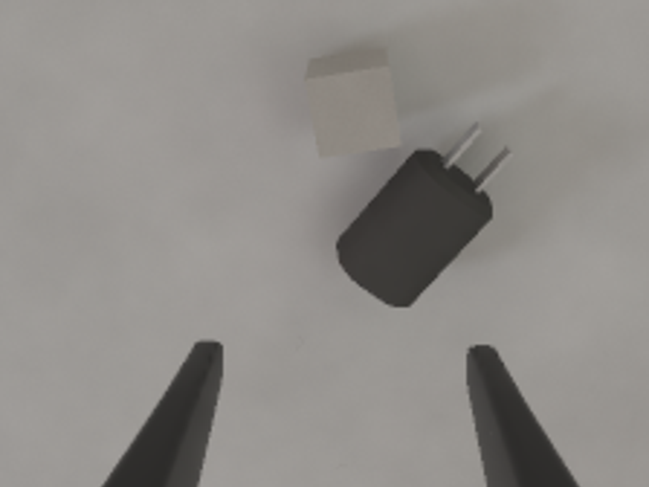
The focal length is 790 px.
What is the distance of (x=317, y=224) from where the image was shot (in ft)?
0.884

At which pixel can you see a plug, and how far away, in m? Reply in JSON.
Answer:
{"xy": [418, 224], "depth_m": 0.240}

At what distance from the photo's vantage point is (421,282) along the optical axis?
0.821 feet

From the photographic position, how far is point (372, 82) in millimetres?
221

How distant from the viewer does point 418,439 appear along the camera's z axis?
30.8cm

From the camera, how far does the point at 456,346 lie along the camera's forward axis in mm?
289

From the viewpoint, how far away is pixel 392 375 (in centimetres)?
29.5

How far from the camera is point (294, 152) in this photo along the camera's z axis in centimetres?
25.8
